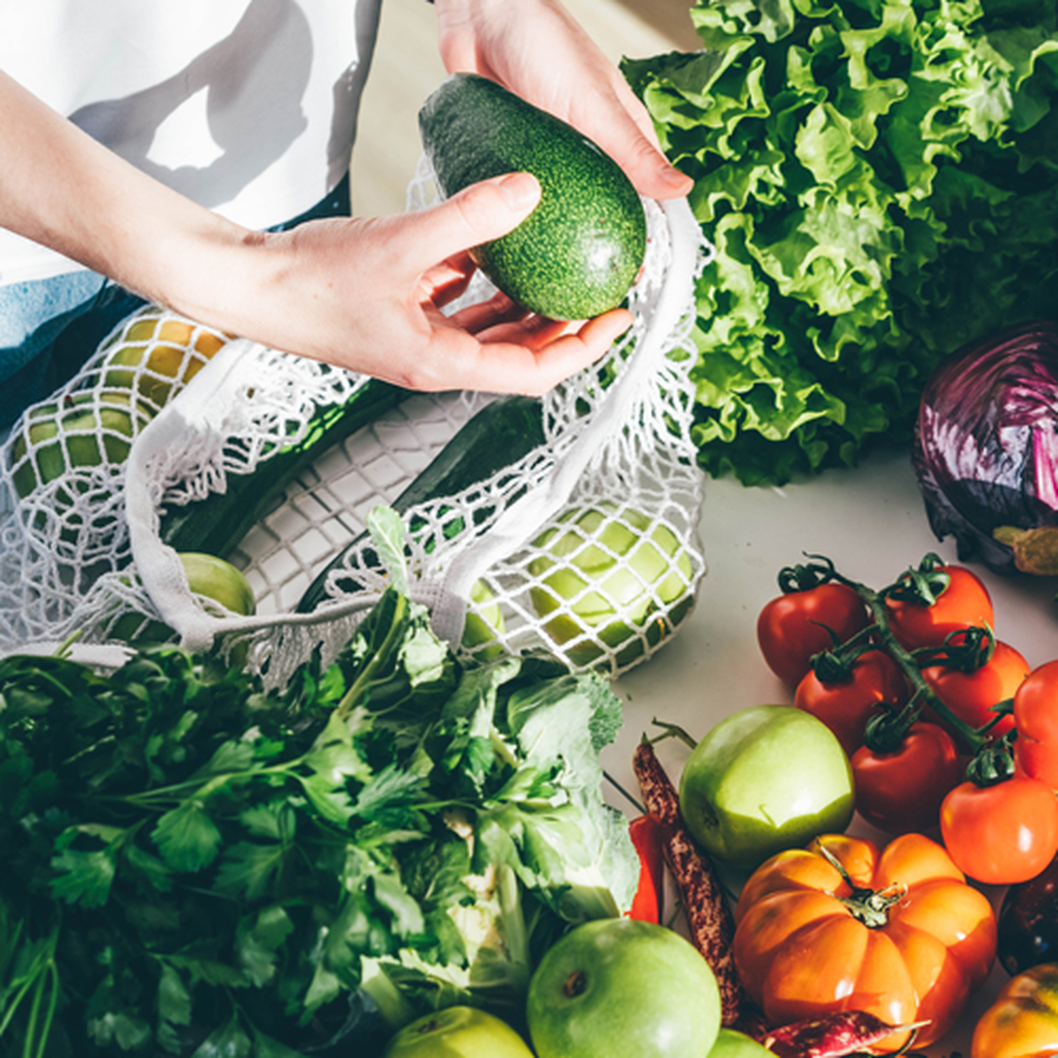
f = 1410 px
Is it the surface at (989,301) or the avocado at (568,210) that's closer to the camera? Pretty sure it's the avocado at (568,210).
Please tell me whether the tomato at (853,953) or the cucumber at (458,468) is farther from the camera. The more distant is the cucumber.
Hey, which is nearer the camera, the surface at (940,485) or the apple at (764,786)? The apple at (764,786), it seems.
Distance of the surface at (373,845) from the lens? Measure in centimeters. 44.5 cm or so.
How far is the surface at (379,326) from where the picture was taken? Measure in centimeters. It's roughly 55.1 cm from the lens.
